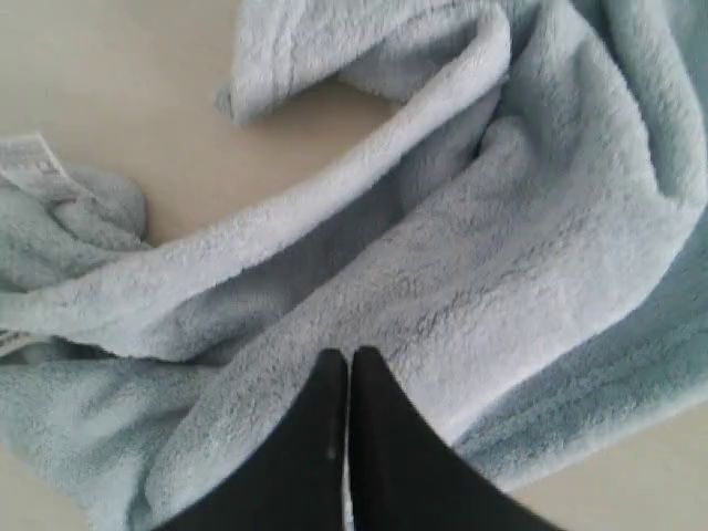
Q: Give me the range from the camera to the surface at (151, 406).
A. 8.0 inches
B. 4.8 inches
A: A
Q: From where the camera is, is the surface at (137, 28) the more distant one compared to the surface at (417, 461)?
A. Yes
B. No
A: A
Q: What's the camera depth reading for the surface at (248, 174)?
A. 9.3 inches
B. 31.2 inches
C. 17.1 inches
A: A
